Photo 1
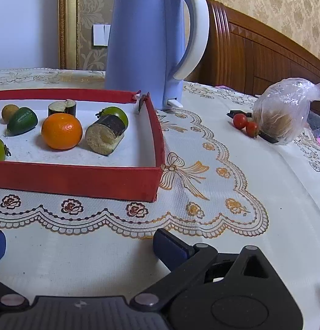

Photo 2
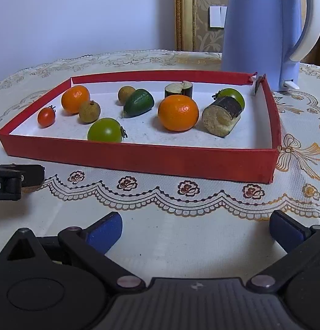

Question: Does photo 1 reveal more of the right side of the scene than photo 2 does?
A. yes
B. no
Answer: A

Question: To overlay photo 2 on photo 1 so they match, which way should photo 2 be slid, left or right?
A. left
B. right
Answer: A

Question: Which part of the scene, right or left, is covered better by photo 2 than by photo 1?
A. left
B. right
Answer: A

